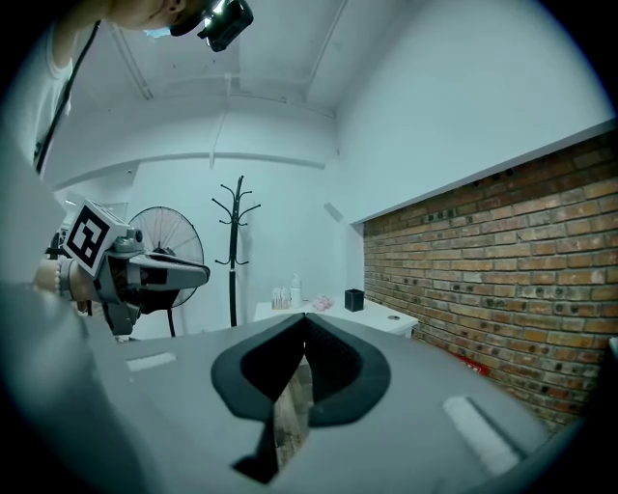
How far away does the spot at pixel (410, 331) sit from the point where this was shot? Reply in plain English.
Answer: Seen from the camera, the spot at pixel (410, 331) lies at a depth of 59.3 centimeters.
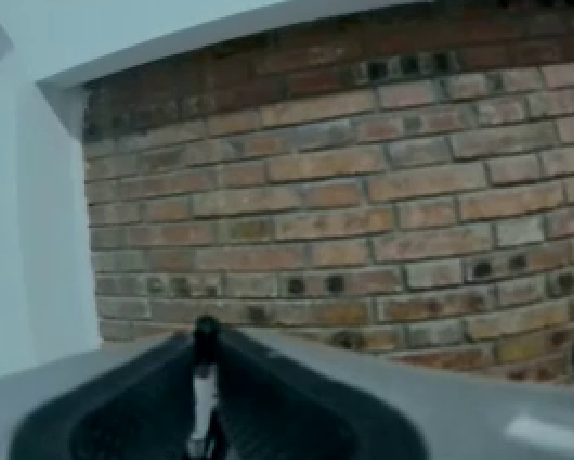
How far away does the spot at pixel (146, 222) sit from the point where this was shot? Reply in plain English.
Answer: Seen from the camera, the spot at pixel (146, 222) lies at a depth of 68.3 centimeters.
